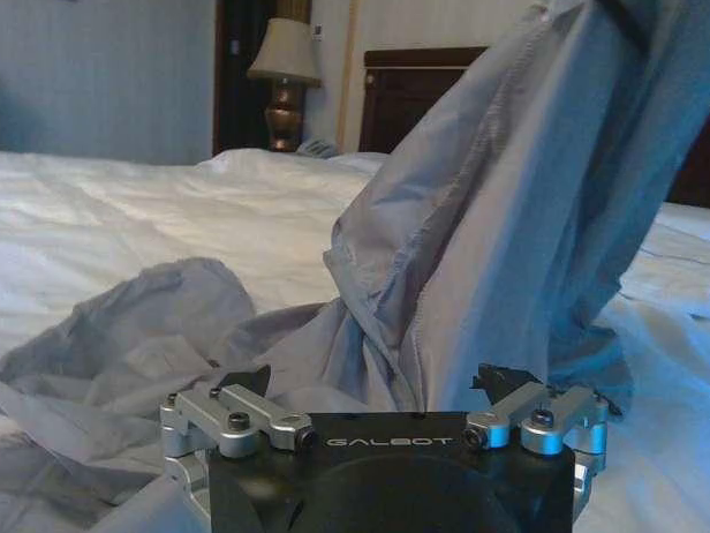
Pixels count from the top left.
Q1. What's the z-distance of pixel (115,193) from the camera, in millimetres? A rough figure will do. Just the number.
A1. 1001

Q2. Tell me the distance from the viewpoint to pixel (690,524). Give it in millimetres. A rough figure will do. Just the number.
A2. 322

Q3. So how far away from us is pixel (66,170) in this picture, in millimetres? A rough figure will do. Just the number.
A3. 1218

Q4. Determine whether pixel (164,294) is positioned farther from the camera than pixel (42,23).
A4. no

Q5. Measure pixel (670,412) to pixel (42,23), straight line. Give it in millimetres. A rough figure will do. Just the number.
A5. 3681

